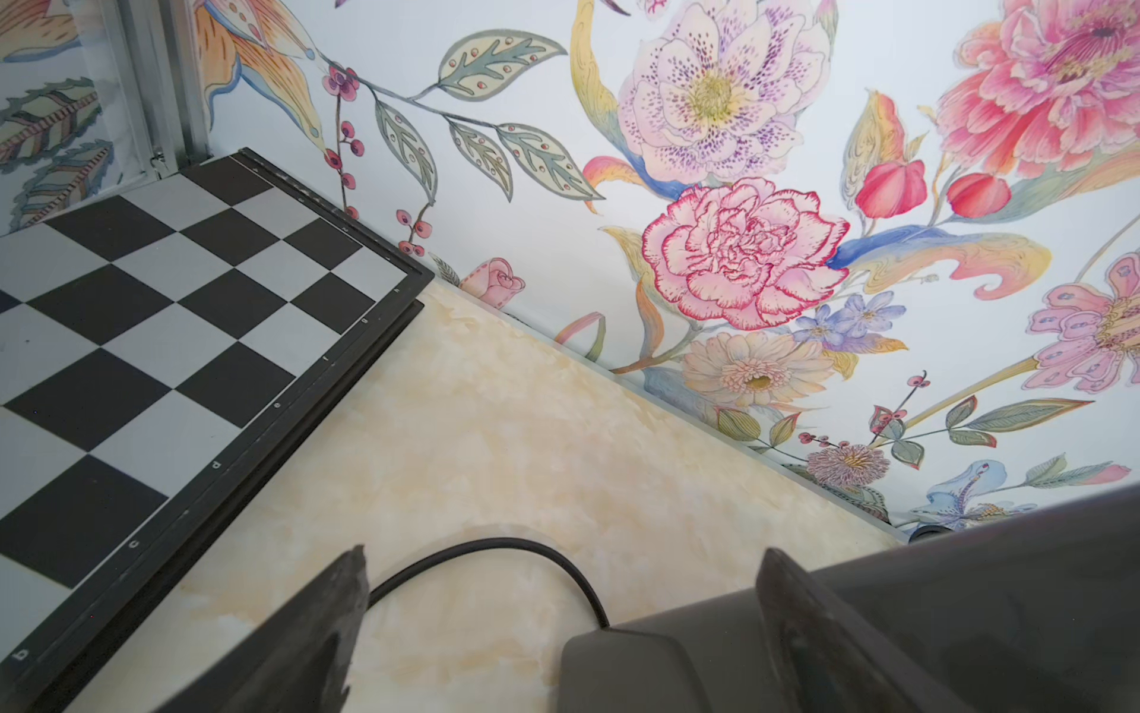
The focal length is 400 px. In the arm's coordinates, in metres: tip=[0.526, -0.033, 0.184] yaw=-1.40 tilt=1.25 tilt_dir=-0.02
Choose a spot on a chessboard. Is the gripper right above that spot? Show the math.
Chessboard: pixel (203, 303)
Going straight down, the gripper lands at: (406, 661)
Gap right in the image ≈ -0.153 m
Gap up in the image ≈ 0.138 m
Image right, in the arm's axes = (cos(yaw), sin(yaw)) = (cos(-1.40), sin(-1.40)) = (0.170, -0.985)
Image up, in the arm's axes = (-sin(yaw), cos(yaw)) = (0.985, 0.170)
Move = gap right × image right + gap up × image up = -0.153 × (0.170, -0.985) + 0.138 × (0.985, 0.170) = (0.110, 0.174) m
Goal = tip + move = (0.526, -0.033) + (0.110, 0.174) = (0.636, 0.141) m
Length of the move = √(0.110² + 0.174²) = 0.206 m
Lined up (within 0.02 m)? 0.206 ≥ 0.02, so no
